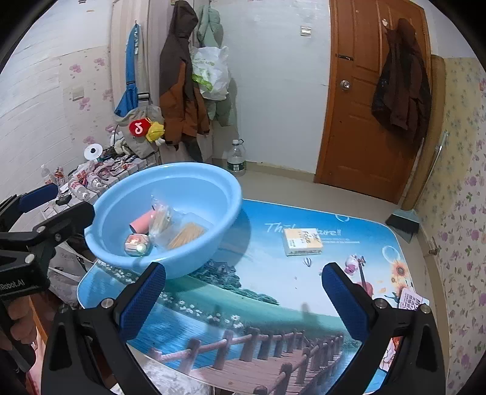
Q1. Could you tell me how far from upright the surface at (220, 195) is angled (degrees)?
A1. 25

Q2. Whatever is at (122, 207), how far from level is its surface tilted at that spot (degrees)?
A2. 71

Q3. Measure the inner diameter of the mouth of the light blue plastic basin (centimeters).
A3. 24.4

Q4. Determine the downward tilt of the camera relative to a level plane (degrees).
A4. 33

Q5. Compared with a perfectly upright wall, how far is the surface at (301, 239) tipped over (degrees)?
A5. 89

